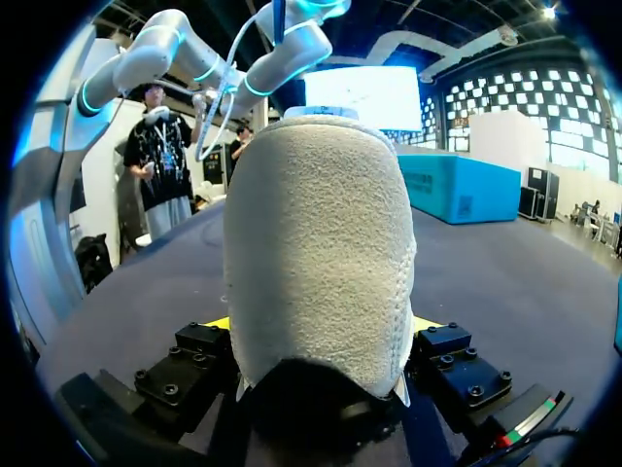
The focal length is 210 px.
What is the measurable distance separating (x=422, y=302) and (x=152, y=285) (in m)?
0.306

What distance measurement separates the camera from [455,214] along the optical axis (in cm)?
35.7

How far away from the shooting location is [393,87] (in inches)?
50.48

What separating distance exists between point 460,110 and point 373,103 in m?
4.665

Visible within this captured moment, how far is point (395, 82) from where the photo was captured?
1255 mm

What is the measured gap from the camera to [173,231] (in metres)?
0.395

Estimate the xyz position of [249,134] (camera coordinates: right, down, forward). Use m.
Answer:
(-1.309, -1.821, 3.071)

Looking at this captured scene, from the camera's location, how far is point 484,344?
102mm

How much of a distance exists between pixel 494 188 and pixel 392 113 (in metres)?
1.401

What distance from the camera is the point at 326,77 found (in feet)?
4.708

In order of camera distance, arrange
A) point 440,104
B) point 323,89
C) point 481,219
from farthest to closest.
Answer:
point 440,104, point 323,89, point 481,219

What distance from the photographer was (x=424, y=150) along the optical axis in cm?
493.8

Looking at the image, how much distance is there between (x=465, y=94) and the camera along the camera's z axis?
11.421 ft

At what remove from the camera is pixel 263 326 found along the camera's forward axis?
2.09 inches

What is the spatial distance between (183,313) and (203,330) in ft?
0.373

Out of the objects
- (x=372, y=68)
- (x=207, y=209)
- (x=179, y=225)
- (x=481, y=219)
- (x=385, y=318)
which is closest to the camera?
(x=385, y=318)

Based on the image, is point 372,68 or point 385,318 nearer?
point 385,318

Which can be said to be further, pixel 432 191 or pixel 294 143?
pixel 432 191

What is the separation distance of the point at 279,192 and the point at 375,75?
189.9 cm

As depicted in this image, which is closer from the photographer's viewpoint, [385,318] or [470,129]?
[385,318]

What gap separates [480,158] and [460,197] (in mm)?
5349

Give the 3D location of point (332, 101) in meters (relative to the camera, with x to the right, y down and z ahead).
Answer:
(0.075, -1.218, 1.520)

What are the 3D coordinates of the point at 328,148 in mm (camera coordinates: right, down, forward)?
(1, -26, 55)
